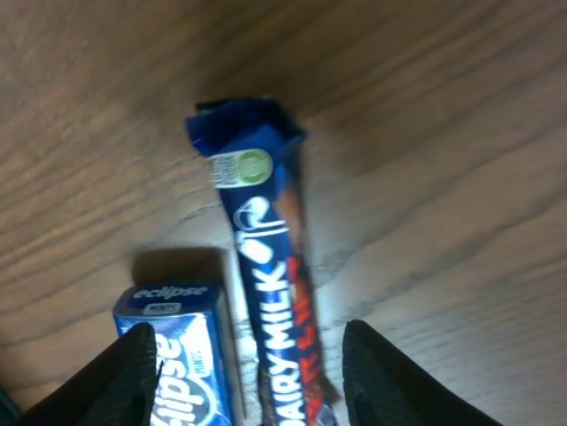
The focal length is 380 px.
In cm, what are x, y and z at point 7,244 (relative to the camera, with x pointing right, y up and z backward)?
(-11.6, -1.3, -14.9)

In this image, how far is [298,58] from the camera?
12.4 cm

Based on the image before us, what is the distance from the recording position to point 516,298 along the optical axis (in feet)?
0.491

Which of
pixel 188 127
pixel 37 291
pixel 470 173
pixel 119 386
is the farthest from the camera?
pixel 37 291

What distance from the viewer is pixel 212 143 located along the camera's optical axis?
112 millimetres

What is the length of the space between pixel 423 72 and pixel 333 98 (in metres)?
0.028

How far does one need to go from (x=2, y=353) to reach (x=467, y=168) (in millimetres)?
213

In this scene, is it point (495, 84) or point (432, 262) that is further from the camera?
point (432, 262)

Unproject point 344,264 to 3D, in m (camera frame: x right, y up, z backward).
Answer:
(0.022, -0.019, -0.147)

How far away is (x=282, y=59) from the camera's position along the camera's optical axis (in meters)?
0.124

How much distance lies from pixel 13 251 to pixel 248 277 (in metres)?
0.106

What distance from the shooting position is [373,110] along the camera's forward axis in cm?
12.9

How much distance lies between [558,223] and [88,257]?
17.4 cm

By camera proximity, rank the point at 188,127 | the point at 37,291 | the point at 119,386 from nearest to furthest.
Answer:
the point at 119,386, the point at 188,127, the point at 37,291

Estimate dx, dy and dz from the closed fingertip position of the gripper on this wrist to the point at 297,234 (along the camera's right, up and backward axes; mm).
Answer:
(14, 28, -25)

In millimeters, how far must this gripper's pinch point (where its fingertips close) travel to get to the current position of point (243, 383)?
85

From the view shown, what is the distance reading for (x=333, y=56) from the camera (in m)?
0.123

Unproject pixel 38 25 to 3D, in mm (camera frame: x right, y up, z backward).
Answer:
(-83, 64, -121)

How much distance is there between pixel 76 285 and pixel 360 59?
14.1 centimetres

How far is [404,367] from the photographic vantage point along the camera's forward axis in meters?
0.071

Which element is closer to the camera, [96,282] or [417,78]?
[417,78]

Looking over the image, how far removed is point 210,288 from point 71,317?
69 mm

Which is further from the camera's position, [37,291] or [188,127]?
[37,291]

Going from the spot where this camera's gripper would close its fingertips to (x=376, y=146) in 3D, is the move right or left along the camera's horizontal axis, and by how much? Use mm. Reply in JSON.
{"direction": "right", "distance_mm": 41}

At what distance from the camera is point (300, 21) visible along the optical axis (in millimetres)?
120

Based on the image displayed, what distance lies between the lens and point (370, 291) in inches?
5.93

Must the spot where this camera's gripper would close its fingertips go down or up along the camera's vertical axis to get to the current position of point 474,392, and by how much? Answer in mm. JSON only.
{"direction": "down", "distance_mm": 39}
